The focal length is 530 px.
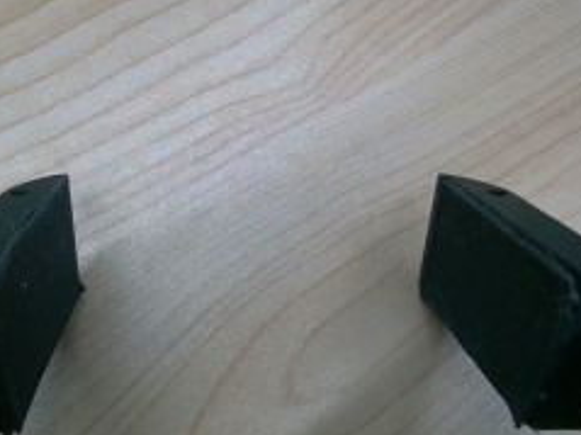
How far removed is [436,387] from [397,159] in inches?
1.95

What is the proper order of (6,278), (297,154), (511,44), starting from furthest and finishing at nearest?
(511,44) → (297,154) → (6,278)

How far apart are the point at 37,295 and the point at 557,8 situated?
0.148m

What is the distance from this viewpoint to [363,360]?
100 mm

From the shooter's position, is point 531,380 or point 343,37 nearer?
point 531,380

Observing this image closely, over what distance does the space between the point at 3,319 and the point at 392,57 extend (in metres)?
0.108

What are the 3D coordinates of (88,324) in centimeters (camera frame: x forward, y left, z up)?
(9.6, 3.8, -2.0)

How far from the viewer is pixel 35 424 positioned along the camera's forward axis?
86mm

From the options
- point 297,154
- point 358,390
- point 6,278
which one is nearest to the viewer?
point 6,278

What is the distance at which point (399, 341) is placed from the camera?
4.06 inches

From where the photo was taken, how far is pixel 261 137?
120mm

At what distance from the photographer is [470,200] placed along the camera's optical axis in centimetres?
8.7

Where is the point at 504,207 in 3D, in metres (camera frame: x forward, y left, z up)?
(0.084, -0.032, 0.001)

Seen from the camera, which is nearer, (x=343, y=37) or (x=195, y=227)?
(x=195, y=227)

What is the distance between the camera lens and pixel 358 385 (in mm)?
98

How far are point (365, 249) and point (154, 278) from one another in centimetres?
4.3

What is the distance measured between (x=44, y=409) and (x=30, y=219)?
0.036 meters

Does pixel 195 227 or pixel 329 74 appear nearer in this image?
pixel 195 227

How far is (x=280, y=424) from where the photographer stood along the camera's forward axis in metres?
0.093

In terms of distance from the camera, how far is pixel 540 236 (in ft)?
0.247

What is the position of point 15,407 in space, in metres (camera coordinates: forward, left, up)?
(0.068, 0.038, -0.026)

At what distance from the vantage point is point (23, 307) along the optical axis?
7.1cm
